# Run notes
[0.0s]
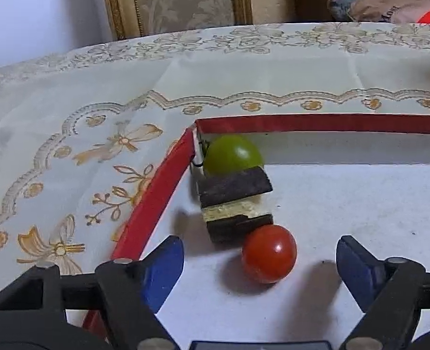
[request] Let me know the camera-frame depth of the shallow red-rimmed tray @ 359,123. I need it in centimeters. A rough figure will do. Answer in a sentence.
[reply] The depth of the shallow red-rimmed tray @ 359,123 is 21 cm.
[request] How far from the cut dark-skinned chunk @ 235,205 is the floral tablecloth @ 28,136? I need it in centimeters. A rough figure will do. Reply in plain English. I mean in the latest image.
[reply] Straight-line distance, the floral tablecloth @ 28,136 to the cut dark-skinned chunk @ 235,205: 27 cm.
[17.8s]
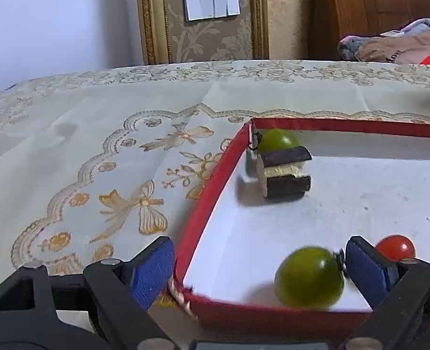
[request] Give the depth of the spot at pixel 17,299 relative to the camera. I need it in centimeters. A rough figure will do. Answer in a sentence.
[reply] The spot at pixel 17,299 lies at roughly 8 cm from the camera.
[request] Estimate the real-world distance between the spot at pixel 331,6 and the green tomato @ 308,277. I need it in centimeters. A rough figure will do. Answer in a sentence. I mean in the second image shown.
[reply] The real-world distance between the spot at pixel 331,6 and the green tomato @ 308,277 is approximately 117 cm.
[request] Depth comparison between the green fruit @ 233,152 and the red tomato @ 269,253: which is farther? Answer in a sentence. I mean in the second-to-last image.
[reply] Between the green fruit @ 233,152 and the red tomato @ 269,253, the one lying at greater depth is the green fruit.
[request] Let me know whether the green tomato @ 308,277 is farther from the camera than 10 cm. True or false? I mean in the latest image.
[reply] true
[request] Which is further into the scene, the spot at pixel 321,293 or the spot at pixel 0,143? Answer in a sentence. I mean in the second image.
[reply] Out of the spot at pixel 321,293 and the spot at pixel 0,143, the one further from the camera is the spot at pixel 0,143.
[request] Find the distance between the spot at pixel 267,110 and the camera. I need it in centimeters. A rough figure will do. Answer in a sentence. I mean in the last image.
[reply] Along the camera's viewing axis, the spot at pixel 267,110 is 42 cm out.
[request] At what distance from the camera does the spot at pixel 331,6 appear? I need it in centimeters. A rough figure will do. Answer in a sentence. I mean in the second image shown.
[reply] Looking through the camera, the spot at pixel 331,6 is about 108 cm away.
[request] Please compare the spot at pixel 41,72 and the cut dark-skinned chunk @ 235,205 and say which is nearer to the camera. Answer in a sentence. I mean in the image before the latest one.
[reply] In the comparison between the spot at pixel 41,72 and the cut dark-skinned chunk @ 235,205, the closer to the camera is the cut dark-skinned chunk @ 235,205.
